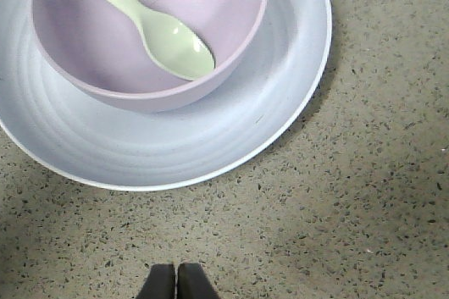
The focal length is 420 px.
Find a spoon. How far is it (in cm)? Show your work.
Position in the image: (173, 46)
Endpoints: (145, 49), (176, 18)
Size in pixels = √((176 − 145)² + (49 − 18)²) = 44 px
Actual size ≈ 2.9 cm
Distance = focal length × actual size ÷ size in pixels = 420 × 2.9 ÷ 44 = 27.7 cm
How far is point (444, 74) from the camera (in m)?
0.260
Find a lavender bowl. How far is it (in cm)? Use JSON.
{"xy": [90, 41], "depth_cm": 26.7}
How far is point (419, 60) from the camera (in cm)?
26.5
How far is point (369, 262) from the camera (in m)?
0.229
